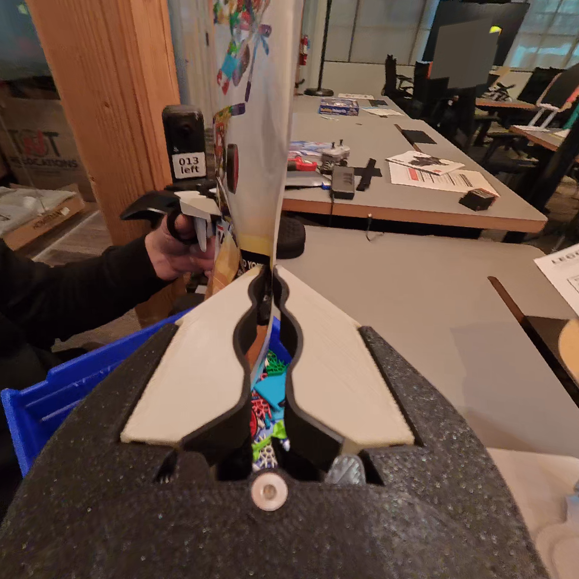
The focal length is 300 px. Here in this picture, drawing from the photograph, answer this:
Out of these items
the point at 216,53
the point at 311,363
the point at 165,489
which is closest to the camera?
the point at 165,489

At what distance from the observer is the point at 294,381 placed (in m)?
0.08

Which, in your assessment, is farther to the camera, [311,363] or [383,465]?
[311,363]

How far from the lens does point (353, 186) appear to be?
30.37 inches

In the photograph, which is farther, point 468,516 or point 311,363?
point 311,363

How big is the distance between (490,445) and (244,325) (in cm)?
41.5

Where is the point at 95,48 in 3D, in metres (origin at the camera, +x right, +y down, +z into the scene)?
(-0.333, -0.408, 0.504)

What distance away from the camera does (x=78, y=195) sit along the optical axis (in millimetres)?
2251

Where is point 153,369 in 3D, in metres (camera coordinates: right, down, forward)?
(-0.036, 0.021, 0.076)

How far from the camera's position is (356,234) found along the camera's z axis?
76.1 centimetres

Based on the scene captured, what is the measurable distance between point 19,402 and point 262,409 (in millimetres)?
234

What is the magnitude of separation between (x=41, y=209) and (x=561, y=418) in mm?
2686

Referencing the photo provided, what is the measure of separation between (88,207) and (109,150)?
7.825 ft

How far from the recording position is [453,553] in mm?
45

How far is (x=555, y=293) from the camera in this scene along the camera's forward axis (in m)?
0.63

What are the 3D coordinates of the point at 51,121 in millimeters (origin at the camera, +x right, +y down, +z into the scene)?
(-1807, -1259, 2197)

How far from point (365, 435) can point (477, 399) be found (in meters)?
0.44

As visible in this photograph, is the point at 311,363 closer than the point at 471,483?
No

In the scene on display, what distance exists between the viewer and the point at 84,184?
2.50 m

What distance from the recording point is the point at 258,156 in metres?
0.12

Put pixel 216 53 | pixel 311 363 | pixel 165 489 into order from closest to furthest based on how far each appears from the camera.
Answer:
pixel 165 489, pixel 311 363, pixel 216 53

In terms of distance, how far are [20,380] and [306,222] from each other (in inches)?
26.13

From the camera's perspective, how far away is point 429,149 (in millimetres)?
1213
